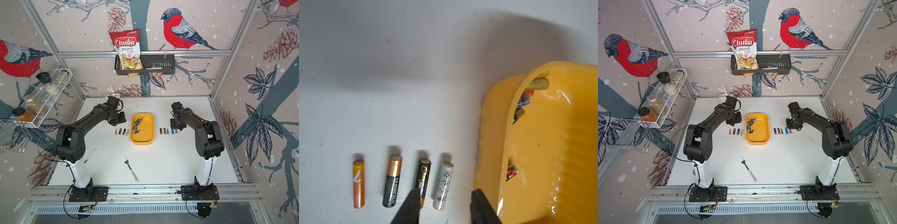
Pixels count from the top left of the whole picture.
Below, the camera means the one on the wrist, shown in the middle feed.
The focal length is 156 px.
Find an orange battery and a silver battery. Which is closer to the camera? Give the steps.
Orange battery: pixel (358, 182), depth ~ 15.2 cm
Silver battery: pixel (443, 185), depth ~ 17.2 cm
Comparison: 15.2 < 17.2
Closer to the camera: orange battery
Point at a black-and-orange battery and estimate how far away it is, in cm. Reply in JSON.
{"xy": [423, 177], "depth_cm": 16.5}
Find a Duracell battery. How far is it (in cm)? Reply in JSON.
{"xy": [392, 182], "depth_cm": 15.7}
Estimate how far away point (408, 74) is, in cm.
16.1
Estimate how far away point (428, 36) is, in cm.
16.2
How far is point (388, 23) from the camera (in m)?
0.151
